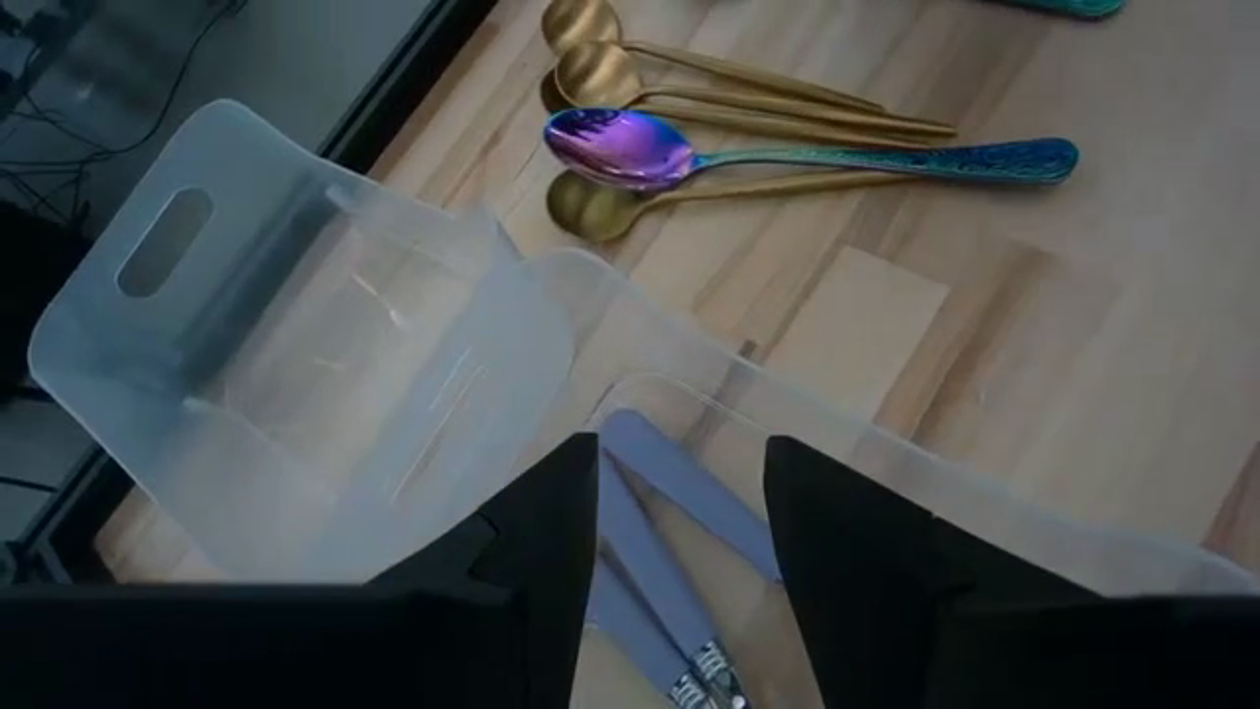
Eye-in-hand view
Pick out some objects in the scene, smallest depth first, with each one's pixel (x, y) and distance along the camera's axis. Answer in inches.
- purple handled utensil: [611, 607], 8.5 in
- purple handled utensil: [656, 574], 8.5 in
- purple handled utensil: [627, 436], 9.7 in
- iridescent purple spoon: [629, 150], 10.7 in
- gold spoon: [768, 125], 10.7 in
- gold spoon: [591, 211], 10.8 in
- gold spoon: [591, 73], 11.6 in
- clear plastic bin: [317, 371], 12.3 in

